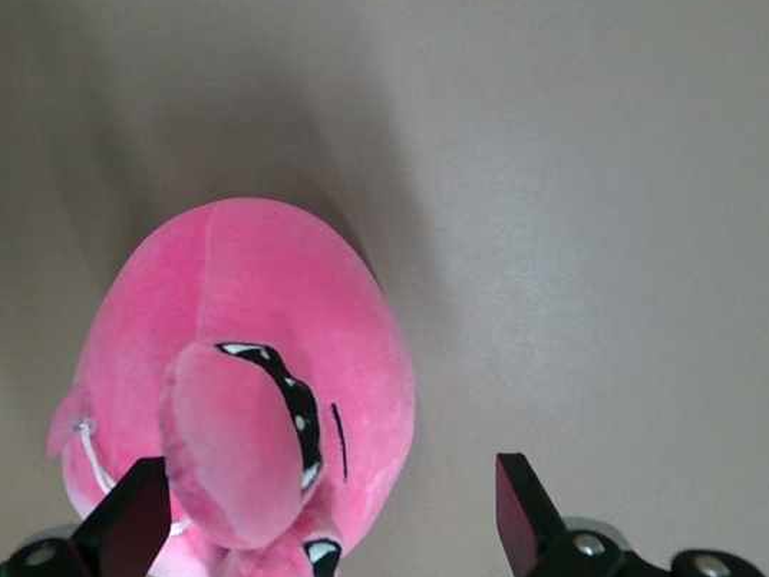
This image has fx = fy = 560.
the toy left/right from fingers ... left by 25 mm
